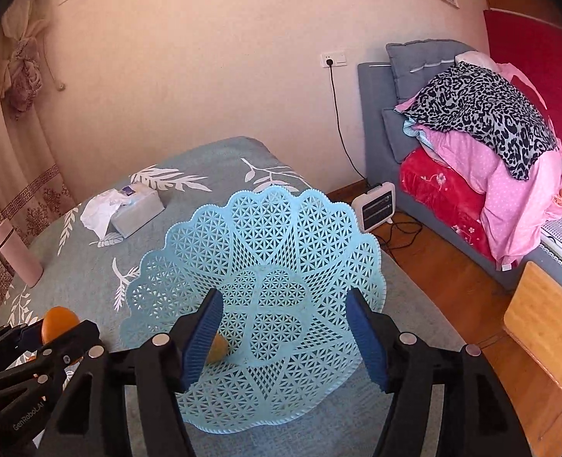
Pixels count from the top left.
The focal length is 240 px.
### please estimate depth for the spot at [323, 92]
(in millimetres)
About 1142 millimetres from the camera.

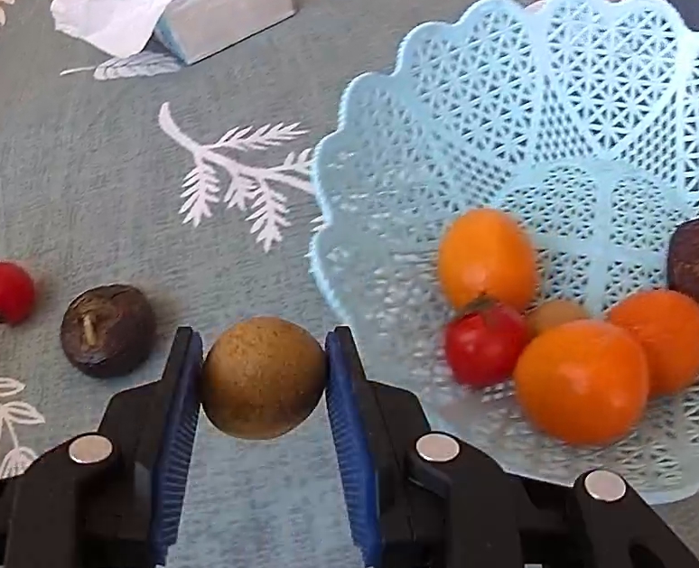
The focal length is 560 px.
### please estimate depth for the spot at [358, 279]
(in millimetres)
About 180 millimetres from the camera.

